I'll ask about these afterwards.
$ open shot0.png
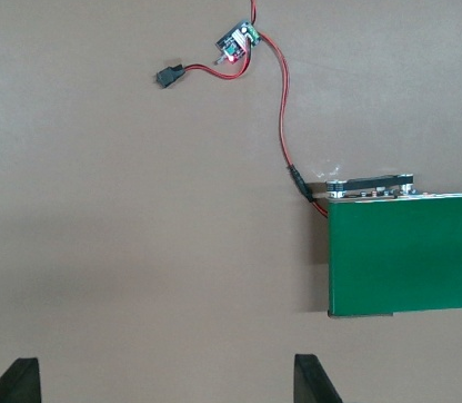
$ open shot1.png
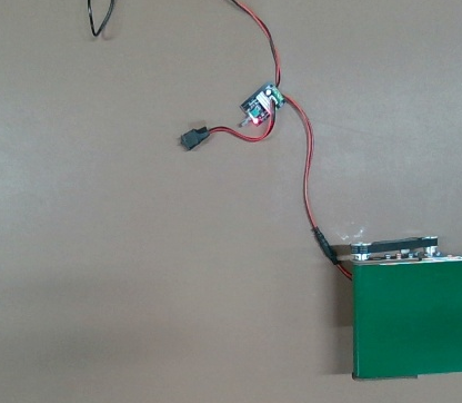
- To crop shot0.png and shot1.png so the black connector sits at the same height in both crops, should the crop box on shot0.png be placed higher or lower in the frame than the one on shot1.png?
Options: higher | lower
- higher
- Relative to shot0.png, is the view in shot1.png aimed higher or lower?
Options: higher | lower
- higher
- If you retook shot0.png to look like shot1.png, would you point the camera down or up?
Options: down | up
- up
